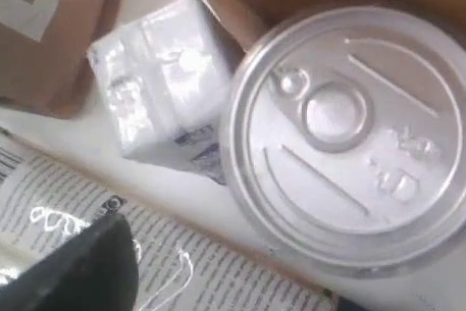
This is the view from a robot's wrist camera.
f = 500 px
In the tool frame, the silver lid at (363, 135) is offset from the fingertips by 1 cm to the right, 2 cm up and 2 cm forward.
